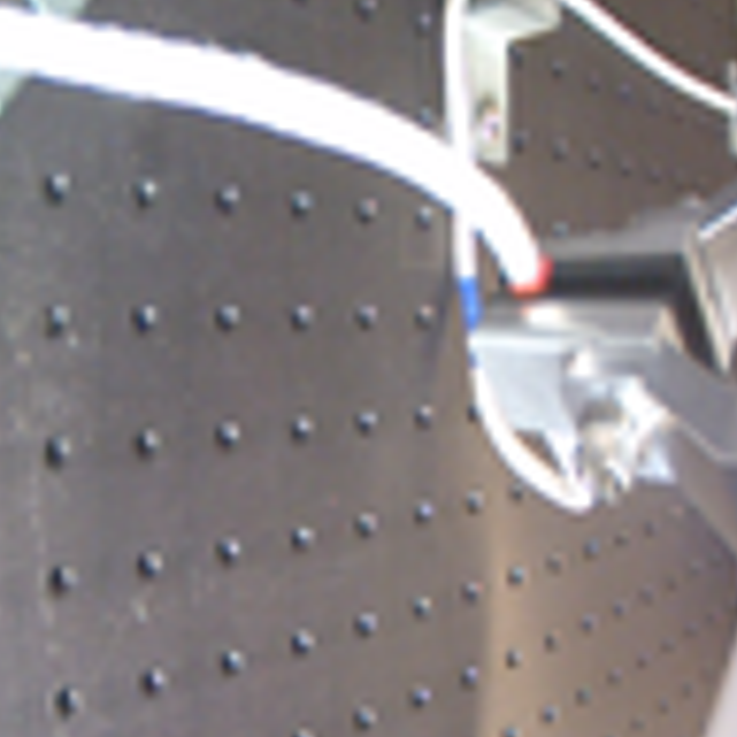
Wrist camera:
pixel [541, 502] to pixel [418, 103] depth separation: 50 mm
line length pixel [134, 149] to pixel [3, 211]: 39 mm
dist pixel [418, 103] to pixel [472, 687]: 165 mm
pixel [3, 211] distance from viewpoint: 186 mm
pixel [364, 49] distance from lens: 257 mm
